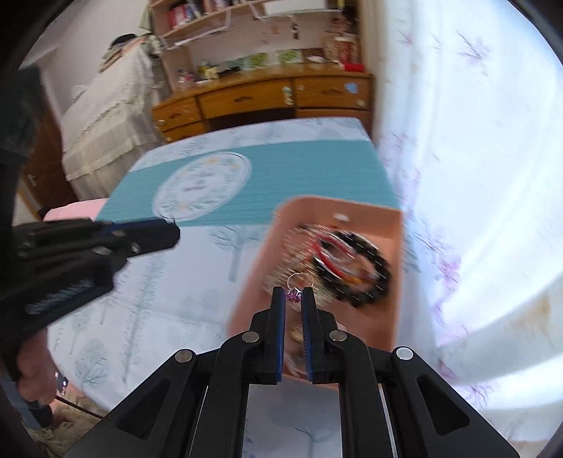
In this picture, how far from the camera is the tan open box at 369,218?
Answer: 9.1 in.
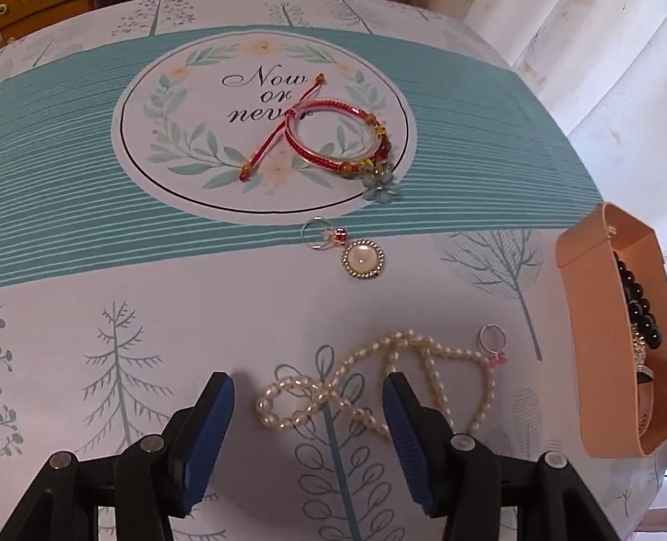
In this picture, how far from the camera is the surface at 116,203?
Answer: 5.6 in.
